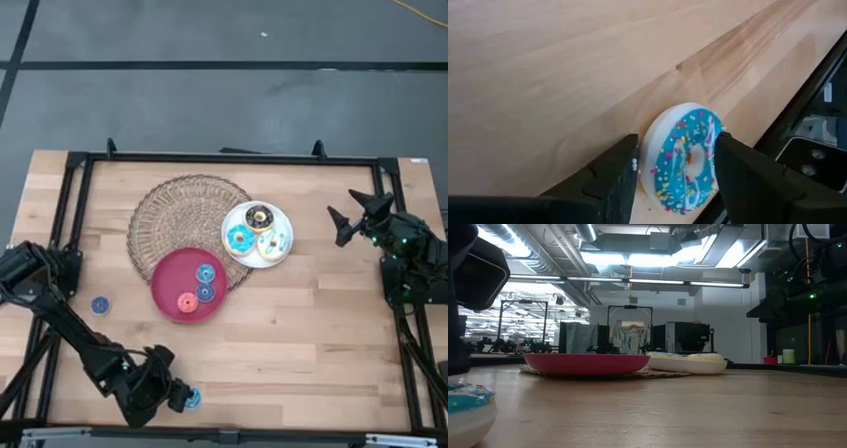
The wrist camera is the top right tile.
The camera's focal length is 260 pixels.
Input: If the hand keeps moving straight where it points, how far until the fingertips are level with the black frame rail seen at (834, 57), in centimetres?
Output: 21 centimetres
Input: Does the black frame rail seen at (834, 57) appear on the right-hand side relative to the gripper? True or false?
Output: true
